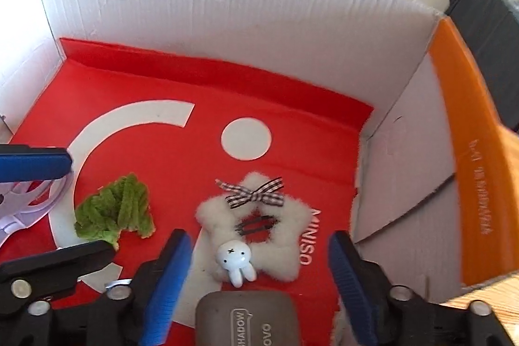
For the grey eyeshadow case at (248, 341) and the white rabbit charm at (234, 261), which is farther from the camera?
The white rabbit charm, by depth.

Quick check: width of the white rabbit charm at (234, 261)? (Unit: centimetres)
Approximately 1.5 centimetres.

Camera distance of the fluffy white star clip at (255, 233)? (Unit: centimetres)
Depth: 14.7 centimetres.

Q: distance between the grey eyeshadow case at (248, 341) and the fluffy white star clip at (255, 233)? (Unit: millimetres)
Somewhere around 57 millimetres.

